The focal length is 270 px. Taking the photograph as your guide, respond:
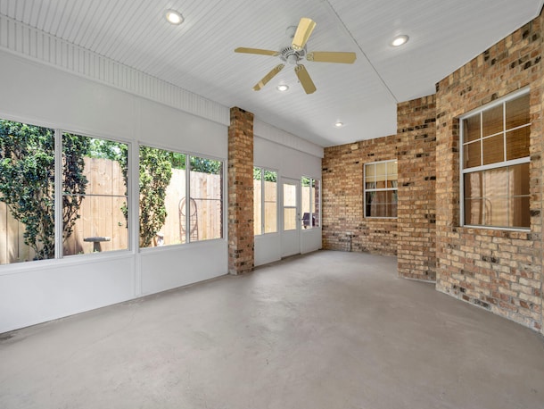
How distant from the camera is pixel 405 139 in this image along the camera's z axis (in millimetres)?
5080

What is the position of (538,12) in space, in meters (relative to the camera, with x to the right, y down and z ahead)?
(2.80, -2.01, 2.83)

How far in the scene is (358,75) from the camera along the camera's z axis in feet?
13.3

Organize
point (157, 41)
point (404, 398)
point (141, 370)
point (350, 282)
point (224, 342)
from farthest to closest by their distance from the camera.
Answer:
1. point (350, 282)
2. point (157, 41)
3. point (224, 342)
4. point (141, 370)
5. point (404, 398)

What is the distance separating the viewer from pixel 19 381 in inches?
81.3

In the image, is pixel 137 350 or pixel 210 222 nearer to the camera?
pixel 137 350

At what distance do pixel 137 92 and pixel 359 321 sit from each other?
4388mm

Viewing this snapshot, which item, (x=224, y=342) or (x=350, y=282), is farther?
(x=350, y=282)

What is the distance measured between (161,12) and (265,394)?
12.0 ft

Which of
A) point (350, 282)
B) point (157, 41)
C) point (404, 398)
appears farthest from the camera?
point (350, 282)

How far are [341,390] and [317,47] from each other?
11.9 feet

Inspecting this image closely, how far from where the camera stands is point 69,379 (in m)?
2.10

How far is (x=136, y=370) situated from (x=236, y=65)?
374 centimetres

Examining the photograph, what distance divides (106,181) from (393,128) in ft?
21.2

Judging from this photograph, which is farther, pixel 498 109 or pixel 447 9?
pixel 498 109

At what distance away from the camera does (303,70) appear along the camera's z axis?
305 cm

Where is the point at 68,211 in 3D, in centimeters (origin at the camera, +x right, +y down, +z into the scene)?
(-259, 9, 337)

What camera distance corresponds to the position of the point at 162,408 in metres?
1.78

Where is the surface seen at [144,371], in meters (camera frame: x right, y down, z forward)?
(-1.07, 1.39, 2.19)

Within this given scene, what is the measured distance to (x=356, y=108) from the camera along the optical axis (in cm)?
540

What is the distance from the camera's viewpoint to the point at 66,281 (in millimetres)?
3283

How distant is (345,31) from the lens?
10.0 ft

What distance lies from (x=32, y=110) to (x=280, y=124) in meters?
4.56
